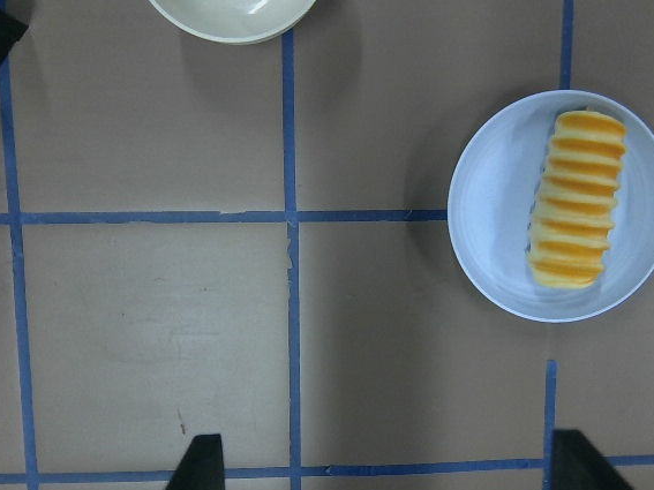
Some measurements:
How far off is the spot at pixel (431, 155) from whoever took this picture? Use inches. 18.7 in
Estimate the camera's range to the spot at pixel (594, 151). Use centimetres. 43.0 cm
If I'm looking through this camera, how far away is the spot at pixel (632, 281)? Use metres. 0.461 m
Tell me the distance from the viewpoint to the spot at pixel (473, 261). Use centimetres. 47.0 cm
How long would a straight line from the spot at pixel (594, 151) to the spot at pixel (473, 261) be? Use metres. 0.132 m
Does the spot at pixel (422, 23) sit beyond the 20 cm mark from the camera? Yes
